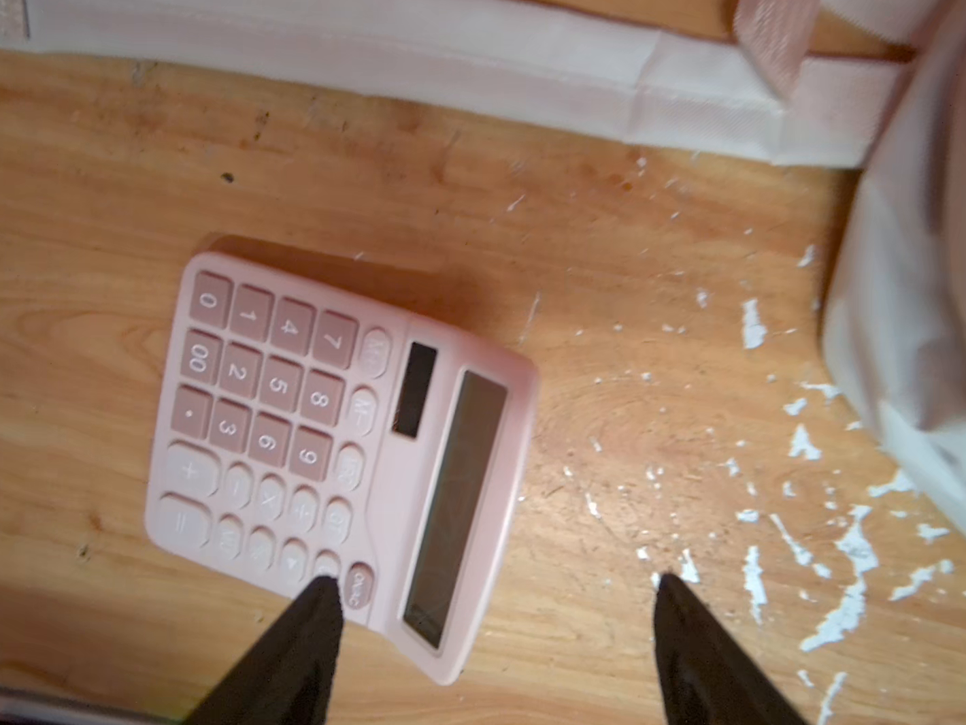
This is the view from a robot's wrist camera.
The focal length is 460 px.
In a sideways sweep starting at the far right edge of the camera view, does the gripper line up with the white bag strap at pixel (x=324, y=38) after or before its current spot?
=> After.
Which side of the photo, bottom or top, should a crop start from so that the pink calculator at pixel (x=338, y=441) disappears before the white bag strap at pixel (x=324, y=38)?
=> Bottom.
